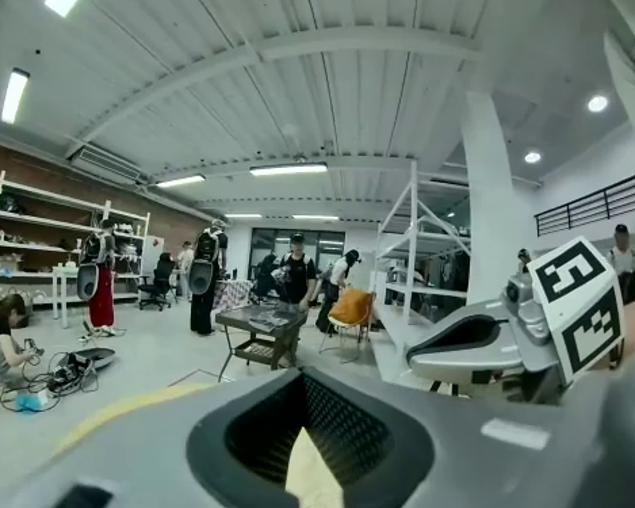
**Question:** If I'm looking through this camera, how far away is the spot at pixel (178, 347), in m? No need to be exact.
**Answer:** The spot at pixel (178, 347) sits about 1.98 m away.

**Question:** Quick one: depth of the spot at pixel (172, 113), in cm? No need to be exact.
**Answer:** Close to 201 cm.

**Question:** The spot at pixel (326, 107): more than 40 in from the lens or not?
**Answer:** yes

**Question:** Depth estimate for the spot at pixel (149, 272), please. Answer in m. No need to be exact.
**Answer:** 3.68 m from the camera.

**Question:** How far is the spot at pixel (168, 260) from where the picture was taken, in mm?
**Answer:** Its depth is about 3641 mm.

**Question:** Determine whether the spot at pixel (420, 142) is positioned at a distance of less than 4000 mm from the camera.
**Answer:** yes

